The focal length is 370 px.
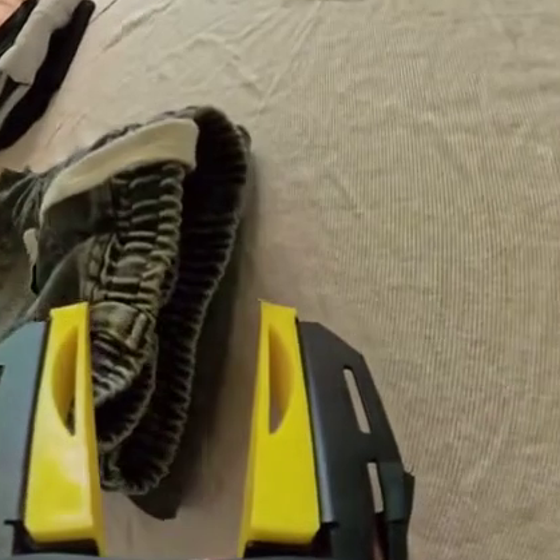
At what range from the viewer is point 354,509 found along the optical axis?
0.066 metres

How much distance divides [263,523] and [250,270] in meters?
0.175

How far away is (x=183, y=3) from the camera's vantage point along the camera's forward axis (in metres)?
0.395

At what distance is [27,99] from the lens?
55.1 centimetres

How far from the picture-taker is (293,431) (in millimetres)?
78

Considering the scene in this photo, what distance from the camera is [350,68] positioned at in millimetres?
235

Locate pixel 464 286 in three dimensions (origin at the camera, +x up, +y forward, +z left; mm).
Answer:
(-2, 167, -85)

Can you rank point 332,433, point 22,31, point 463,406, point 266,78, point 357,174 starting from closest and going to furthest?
point 332,433, point 463,406, point 357,174, point 266,78, point 22,31

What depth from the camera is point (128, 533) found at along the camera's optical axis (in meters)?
0.199

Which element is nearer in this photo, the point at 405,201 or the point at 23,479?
the point at 23,479

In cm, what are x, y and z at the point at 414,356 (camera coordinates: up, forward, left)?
(-3.3, 16.8, -6.3)

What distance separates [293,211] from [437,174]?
8.4 cm

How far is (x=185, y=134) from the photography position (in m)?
0.181

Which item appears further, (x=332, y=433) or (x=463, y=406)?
(x=463, y=406)

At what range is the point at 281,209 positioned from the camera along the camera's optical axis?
0.753 ft

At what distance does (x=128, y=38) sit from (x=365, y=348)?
0.530m

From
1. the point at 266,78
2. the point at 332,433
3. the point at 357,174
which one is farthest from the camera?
the point at 266,78

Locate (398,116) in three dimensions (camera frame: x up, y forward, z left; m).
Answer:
(0.093, 0.208, -0.073)

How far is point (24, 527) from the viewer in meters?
0.046

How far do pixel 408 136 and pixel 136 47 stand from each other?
0.407 meters

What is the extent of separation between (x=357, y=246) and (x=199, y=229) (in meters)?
0.087

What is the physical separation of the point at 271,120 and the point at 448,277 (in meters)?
0.160
